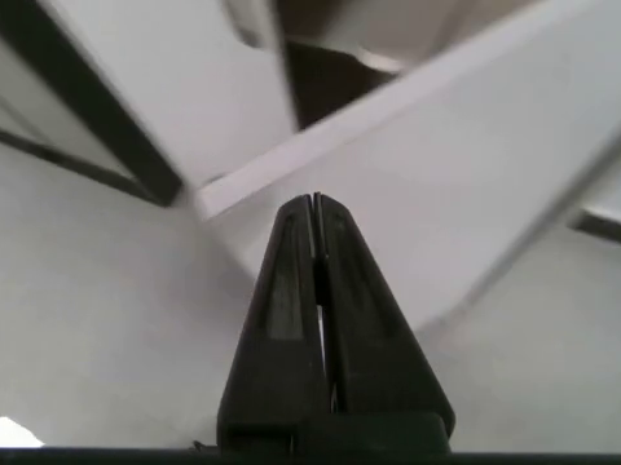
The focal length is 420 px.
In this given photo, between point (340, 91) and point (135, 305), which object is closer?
point (340, 91)

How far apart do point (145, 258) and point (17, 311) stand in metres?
0.389

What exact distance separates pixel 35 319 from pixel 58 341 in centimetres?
10.5

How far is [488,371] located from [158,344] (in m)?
0.724

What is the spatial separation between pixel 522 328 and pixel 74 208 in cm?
117.5

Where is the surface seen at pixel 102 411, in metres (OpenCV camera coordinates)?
(-0.484, 0.417, 0.952)

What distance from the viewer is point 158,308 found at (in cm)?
102.2

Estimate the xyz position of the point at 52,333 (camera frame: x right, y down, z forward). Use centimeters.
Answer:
(-66.7, 26.2, 104.7)

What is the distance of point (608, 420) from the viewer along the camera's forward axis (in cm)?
79.8

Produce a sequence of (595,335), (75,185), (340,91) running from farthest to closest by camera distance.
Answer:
(75,185)
(595,335)
(340,91)

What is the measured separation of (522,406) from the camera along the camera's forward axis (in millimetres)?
827

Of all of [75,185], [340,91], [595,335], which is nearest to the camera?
[340,91]

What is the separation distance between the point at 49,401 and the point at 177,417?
1.126 feet

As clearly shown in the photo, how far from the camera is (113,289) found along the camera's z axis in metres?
1.061

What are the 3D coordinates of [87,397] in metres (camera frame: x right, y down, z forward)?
(-0.532, 0.392, 0.971)

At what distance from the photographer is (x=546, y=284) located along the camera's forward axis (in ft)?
2.941

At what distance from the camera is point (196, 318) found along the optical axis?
0.996 m

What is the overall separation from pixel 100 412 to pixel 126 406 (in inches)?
2.64

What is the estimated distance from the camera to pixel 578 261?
0.902m

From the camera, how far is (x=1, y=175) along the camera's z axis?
128.2 cm

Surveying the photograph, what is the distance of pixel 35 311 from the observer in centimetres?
107.9

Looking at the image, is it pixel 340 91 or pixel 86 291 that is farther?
pixel 86 291

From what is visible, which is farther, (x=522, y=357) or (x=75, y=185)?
(x=75, y=185)
